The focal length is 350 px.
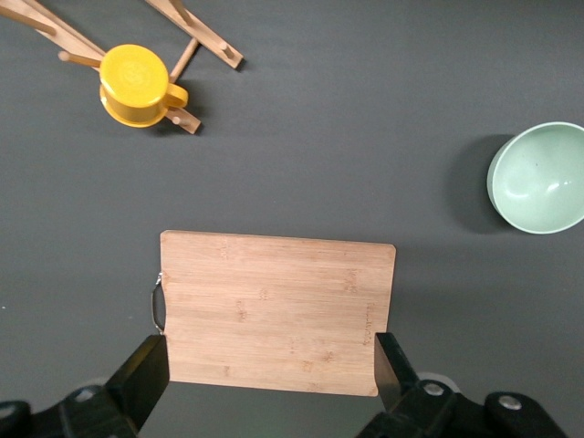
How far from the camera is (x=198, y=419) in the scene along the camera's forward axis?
570 millimetres

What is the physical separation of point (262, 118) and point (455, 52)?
262 millimetres

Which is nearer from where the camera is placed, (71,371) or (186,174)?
(186,174)

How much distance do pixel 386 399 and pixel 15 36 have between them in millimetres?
609

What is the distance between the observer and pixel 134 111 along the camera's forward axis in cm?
38.6

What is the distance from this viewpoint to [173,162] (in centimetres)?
49.0

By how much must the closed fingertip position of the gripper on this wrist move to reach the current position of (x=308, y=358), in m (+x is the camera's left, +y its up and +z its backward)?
(-0.031, -0.140, -0.363)

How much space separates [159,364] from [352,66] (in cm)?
42.8

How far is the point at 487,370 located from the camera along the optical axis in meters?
0.534

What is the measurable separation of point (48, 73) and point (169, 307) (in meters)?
0.361

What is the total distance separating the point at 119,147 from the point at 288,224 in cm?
25.9

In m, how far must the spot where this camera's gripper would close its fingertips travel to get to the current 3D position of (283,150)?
0.355

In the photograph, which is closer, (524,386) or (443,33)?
(443,33)

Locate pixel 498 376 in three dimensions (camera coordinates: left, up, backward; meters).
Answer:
(-0.312, -0.235, -0.536)

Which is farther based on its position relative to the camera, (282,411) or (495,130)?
(282,411)

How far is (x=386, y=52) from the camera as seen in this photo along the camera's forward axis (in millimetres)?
451

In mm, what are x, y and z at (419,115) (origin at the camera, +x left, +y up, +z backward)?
(-164, 142, -465)

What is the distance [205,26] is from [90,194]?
0.281m

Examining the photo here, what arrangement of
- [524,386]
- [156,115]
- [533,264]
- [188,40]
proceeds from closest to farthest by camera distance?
[156,115]
[188,40]
[533,264]
[524,386]

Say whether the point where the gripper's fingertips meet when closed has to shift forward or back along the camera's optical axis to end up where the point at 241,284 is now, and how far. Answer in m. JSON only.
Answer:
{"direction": "forward", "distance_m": 0.345}

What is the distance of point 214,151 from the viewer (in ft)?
1.590

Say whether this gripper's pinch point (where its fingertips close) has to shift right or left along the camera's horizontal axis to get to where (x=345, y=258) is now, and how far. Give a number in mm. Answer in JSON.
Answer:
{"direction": "right", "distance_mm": 81}

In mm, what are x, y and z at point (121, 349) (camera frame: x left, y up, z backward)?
(271, -198, -551)

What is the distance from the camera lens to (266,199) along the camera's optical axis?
1.623ft

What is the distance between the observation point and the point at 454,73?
1.486ft

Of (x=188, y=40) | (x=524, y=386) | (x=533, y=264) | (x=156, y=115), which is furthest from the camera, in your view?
(x=524, y=386)

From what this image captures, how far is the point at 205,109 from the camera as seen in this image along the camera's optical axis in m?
0.474
